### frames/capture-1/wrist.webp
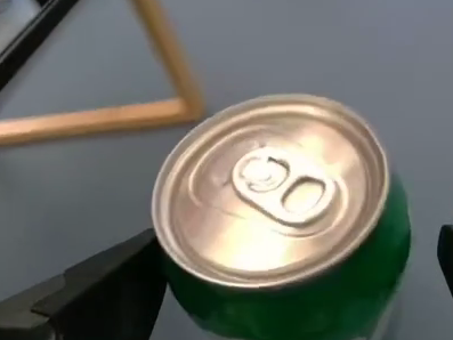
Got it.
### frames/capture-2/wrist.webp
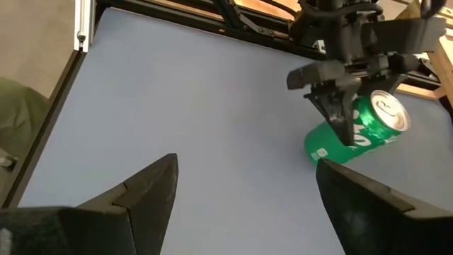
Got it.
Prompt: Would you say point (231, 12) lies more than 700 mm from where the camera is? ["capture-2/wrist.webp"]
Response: no

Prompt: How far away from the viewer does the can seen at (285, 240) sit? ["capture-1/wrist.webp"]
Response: The depth is 77 mm.

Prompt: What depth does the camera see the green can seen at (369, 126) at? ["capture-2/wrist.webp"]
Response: About 254 mm.

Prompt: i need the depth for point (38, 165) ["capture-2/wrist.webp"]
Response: 261 mm from the camera.

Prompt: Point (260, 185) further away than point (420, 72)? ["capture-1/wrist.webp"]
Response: no

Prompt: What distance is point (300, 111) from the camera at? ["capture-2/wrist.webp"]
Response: 402 mm or so.

